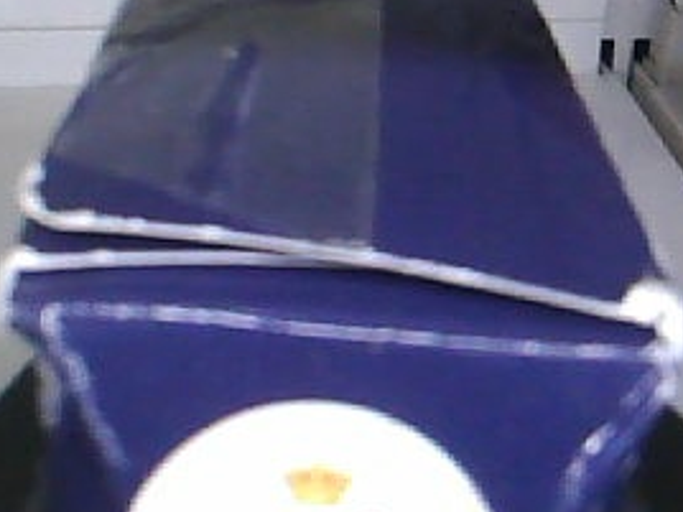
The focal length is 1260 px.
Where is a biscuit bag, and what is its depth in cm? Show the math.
Position in the image: (337, 291)
Opposite edges: (6, 263), (653, 263)
Size in pixels = 653 - 6 = 647 px
Actual size: about 4.0 cm
Depth = focal length * actual size / size in pixels = 1260 * 4.0 / 647 = 7.8 cm
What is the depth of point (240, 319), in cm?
7.3
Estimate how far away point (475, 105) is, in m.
0.098
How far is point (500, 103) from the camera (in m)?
0.099
